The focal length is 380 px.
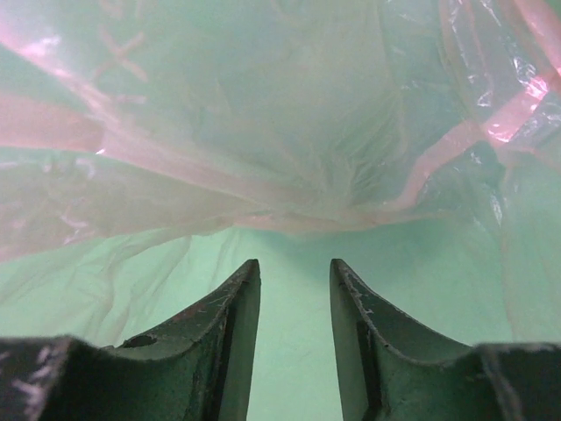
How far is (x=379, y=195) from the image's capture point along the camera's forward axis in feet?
0.698

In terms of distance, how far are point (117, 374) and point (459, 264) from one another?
0.733 ft

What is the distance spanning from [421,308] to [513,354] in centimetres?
21.2

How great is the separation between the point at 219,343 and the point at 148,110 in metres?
0.182

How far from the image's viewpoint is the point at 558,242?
0.203 meters

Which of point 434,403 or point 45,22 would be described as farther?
point 45,22

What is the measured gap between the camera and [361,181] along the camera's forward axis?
21.0cm

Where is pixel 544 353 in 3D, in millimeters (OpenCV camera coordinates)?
(23, 13, 31)

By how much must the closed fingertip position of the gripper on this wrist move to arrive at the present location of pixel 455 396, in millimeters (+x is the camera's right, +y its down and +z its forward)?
(12, -3, -112)

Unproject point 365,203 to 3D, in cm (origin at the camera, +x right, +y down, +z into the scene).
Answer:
(4.9, -0.4, 21.5)

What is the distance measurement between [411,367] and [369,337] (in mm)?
36

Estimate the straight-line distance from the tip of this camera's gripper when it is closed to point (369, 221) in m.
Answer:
0.089

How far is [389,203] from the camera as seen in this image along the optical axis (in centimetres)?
21.5

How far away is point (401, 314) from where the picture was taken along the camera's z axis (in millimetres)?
90

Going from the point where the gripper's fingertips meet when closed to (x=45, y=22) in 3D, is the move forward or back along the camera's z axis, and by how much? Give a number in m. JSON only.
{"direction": "forward", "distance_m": 0.060}

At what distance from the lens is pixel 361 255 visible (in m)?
0.230

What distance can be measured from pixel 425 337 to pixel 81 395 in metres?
0.062

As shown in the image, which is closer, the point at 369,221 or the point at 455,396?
the point at 455,396

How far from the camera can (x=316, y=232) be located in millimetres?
229

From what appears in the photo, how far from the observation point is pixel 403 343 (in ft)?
0.229

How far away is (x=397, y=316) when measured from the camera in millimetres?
89

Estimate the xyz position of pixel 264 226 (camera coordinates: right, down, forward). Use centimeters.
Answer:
(-0.9, 1.0, 23.3)

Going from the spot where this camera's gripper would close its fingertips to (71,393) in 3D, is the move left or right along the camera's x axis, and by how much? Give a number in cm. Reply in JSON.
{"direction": "left", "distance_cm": 2.4}

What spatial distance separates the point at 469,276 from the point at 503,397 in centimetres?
21.7
